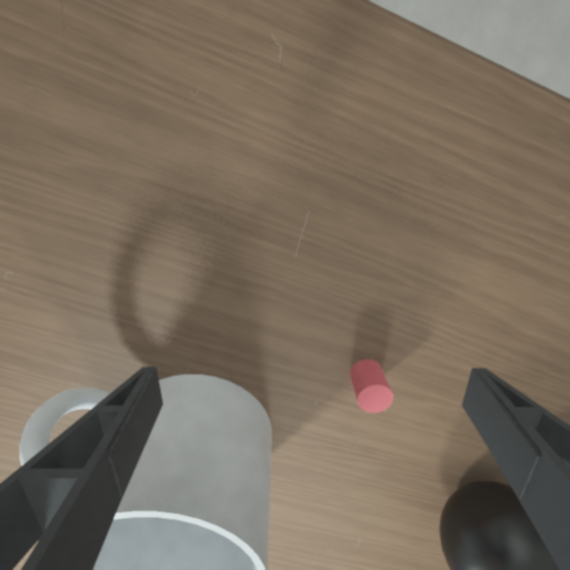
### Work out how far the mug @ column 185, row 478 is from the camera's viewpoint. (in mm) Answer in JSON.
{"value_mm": 140}

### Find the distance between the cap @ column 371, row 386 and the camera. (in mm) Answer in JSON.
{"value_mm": 176}

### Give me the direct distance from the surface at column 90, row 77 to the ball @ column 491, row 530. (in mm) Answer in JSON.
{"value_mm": 289}

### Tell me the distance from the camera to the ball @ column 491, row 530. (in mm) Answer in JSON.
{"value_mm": 190}

